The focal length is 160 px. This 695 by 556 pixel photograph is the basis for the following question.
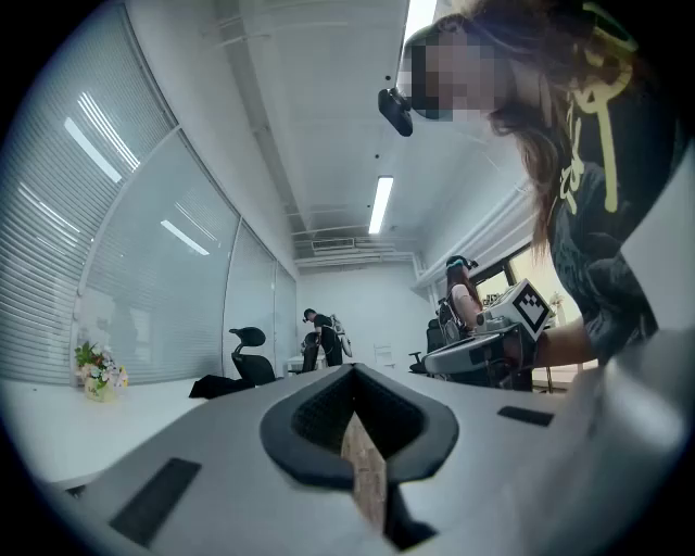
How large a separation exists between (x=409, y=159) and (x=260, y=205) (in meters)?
2.386

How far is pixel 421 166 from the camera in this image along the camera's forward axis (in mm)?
2256

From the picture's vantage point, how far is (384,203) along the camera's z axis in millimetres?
2305

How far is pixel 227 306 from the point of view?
1.289 meters

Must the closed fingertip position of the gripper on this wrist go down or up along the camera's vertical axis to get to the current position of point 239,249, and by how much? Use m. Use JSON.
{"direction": "up", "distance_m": 0.390}

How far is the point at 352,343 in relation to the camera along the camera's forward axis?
344.5 centimetres

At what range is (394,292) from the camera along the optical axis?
12.749 ft

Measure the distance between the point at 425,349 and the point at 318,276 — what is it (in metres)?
3.076

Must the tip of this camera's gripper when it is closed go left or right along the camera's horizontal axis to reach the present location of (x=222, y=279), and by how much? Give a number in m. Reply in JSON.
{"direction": "left", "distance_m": 1.174}

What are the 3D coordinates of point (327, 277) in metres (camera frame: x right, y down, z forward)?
(-0.569, -0.058, 3.972)

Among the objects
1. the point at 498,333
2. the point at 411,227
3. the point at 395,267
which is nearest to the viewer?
the point at 498,333

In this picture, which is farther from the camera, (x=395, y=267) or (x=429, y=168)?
(x=395, y=267)

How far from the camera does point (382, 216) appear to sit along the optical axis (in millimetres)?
2588

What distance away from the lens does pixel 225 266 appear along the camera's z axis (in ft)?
4.327

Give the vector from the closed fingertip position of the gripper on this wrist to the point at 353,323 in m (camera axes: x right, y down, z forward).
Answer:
(0.057, 0.923, 3.493)

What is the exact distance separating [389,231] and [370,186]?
133.1cm

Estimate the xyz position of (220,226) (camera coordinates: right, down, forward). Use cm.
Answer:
(-121.1, -50.1, 125.3)

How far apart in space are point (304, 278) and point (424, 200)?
3189mm

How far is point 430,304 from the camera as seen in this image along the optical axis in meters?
3.789

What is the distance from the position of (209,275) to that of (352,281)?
10.186 feet

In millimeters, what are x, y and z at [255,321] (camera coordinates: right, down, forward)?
(-1139, 508, 1771)

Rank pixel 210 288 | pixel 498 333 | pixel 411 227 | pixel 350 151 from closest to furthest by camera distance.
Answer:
pixel 498 333, pixel 210 288, pixel 350 151, pixel 411 227

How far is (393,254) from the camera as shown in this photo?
3797 mm

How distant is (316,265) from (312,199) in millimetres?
1530

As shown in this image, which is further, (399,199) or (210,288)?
(399,199)

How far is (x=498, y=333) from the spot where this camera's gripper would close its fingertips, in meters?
0.182

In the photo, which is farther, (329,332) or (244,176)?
(329,332)
